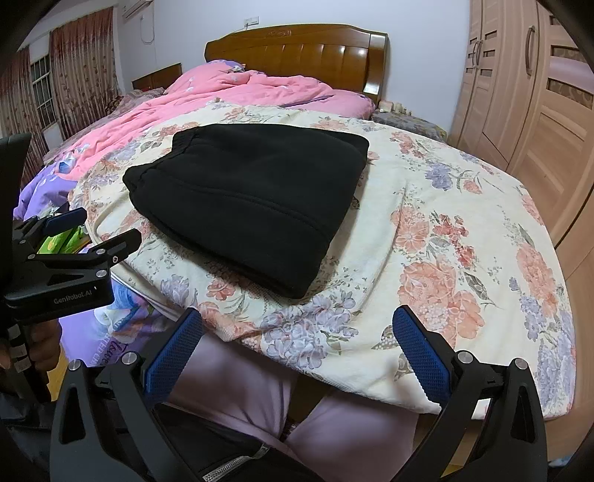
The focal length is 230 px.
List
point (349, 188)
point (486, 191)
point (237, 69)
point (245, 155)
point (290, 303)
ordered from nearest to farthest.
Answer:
point (290, 303) → point (349, 188) → point (245, 155) → point (486, 191) → point (237, 69)

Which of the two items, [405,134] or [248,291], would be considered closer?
[248,291]

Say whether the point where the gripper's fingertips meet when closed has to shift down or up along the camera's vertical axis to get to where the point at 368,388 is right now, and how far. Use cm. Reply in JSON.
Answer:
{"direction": "down", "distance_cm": 7.7}

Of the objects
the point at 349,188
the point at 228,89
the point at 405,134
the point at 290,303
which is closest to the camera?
the point at 290,303

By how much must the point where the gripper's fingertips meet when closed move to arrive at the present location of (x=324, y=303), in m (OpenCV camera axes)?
(0.021, 0.012, 0.059)

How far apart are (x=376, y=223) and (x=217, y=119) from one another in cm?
60.9

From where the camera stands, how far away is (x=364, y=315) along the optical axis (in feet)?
0.620

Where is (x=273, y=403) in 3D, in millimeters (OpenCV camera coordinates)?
(-34, 222, 268)

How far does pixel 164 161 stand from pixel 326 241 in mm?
245

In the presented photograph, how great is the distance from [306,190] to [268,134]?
0.482 ft

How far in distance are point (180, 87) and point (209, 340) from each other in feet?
6.140

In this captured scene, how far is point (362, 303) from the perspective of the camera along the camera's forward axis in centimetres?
19.0

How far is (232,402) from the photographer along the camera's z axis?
0.241 m

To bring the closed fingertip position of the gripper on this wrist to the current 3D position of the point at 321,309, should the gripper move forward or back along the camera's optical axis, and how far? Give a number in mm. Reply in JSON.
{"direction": "forward", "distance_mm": 59}

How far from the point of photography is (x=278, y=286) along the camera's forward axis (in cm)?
17.9

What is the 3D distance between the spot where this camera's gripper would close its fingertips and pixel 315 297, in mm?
65

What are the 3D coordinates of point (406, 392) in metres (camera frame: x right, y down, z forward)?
(0.088, 0.119, 0.143)

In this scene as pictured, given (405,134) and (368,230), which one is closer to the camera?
(368,230)

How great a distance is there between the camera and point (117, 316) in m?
0.283

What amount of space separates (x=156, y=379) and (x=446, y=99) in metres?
2.016

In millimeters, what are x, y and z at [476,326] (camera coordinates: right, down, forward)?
(182, 82, 171)

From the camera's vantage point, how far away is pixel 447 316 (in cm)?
18.4

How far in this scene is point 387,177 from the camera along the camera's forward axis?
32.9 cm

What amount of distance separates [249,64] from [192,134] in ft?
6.232

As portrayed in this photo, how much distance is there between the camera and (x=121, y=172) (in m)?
0.384

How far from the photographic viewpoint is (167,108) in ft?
3.047
